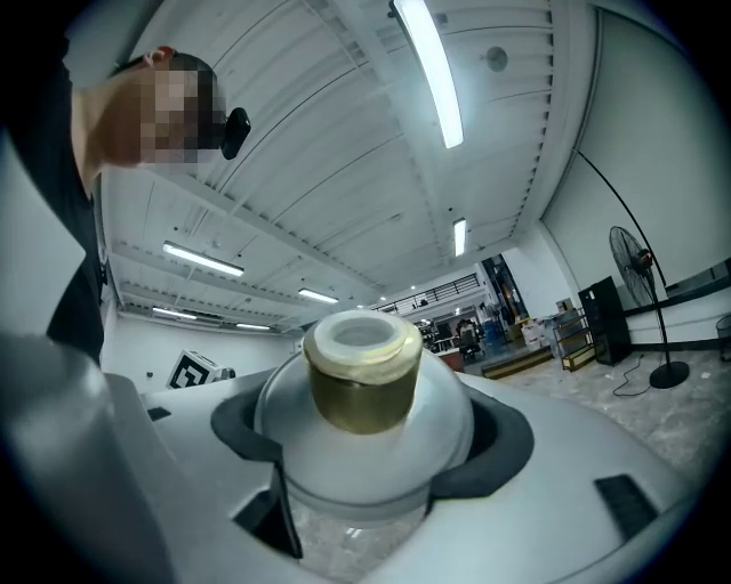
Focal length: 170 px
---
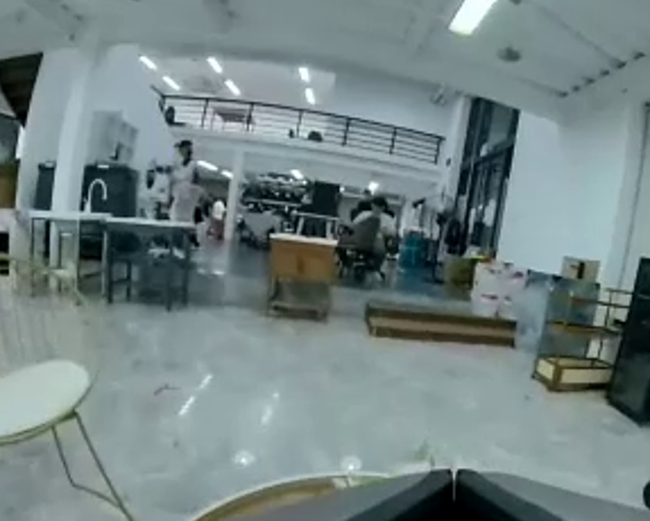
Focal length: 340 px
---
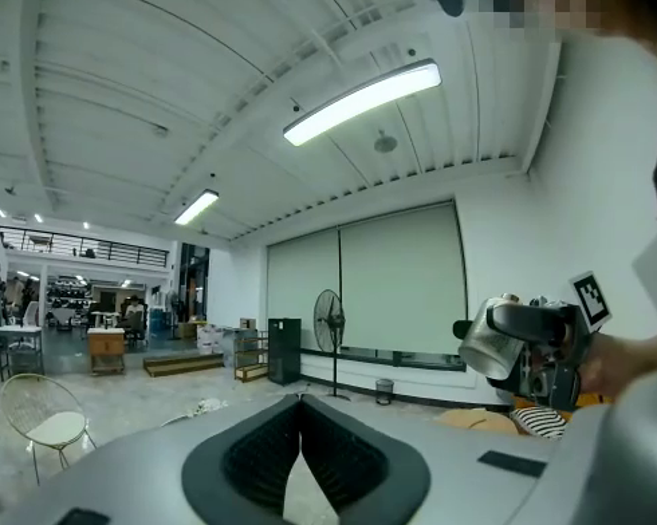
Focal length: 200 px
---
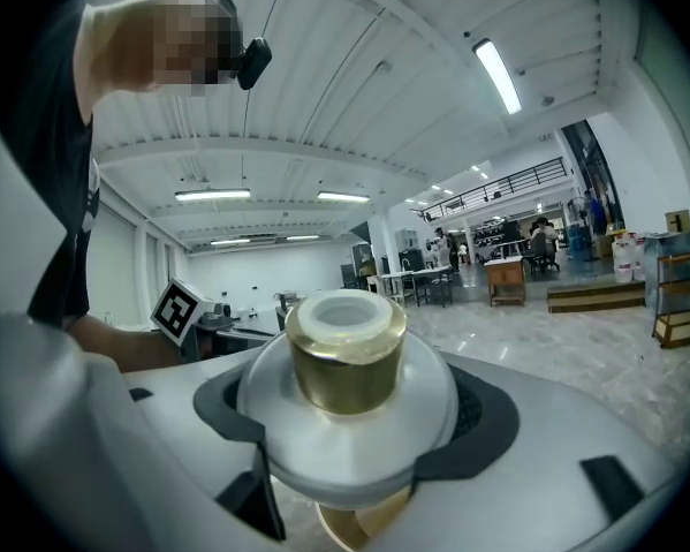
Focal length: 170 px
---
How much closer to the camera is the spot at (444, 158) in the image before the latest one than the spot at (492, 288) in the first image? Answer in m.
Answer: 4.02 meters
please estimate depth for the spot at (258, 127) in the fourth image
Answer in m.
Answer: 1.52 meters
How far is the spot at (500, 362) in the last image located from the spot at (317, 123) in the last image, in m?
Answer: 3.24 meters
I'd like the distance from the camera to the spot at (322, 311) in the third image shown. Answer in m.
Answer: 2.64 meters
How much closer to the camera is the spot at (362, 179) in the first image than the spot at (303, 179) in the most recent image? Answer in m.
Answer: 1.21 meters
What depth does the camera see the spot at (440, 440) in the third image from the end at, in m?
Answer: 1.40 meters
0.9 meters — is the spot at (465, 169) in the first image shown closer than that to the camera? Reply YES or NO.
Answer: NO
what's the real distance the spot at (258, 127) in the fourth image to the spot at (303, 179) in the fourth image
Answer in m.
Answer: 1.46 meters
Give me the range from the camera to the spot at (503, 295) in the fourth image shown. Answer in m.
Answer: 2.45 meters
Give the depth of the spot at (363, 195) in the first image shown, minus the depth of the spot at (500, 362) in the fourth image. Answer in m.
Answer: 0.78 meters
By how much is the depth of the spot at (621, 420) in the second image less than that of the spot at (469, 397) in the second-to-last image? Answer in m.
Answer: 0.46 meters
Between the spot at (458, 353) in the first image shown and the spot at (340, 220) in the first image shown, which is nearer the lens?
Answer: the spot at (340, 220) in the first image shown
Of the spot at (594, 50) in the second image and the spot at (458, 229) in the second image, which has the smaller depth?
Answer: the spot at (594, 50) in the second image
